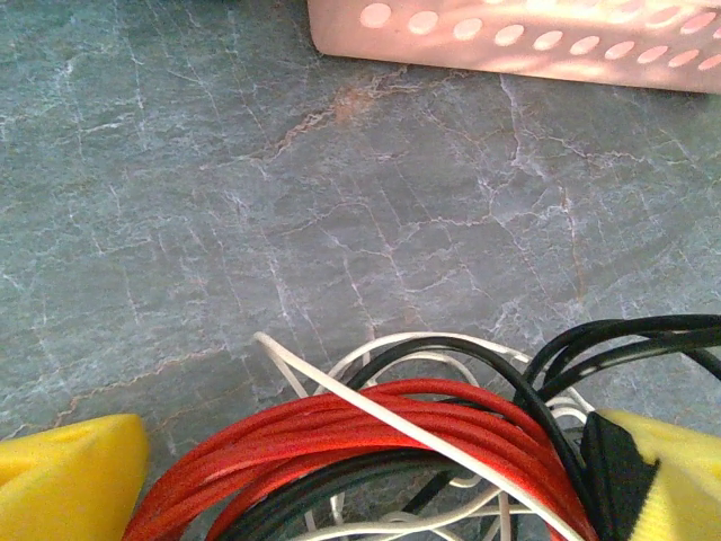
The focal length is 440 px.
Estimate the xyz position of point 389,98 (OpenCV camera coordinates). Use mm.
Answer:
(11, -58, 148)

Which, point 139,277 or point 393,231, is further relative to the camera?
point 393,231

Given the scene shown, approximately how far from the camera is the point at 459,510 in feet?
0.369

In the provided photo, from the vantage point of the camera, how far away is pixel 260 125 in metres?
0.132

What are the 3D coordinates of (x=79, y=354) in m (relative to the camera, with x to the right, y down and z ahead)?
(-0.067, 0.020, 0.106)

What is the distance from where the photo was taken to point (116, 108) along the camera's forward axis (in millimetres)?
121

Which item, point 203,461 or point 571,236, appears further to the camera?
point 571,236

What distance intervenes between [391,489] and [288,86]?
122 millimetres

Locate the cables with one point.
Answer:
[372, 428]

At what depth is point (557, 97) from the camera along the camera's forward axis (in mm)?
170

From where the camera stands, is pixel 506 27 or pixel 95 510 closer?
pixel 95 510

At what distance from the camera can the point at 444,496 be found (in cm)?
12.3

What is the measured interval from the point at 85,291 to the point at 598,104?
192 millimetres

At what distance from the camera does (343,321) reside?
0.415ft

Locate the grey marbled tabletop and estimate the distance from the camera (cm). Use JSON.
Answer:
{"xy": [227, 203], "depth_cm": 12.4}

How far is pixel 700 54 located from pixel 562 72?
4.7 cm

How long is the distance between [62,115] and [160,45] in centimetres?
3.4

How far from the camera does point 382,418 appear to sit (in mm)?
83

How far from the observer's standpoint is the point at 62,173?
0.114 m
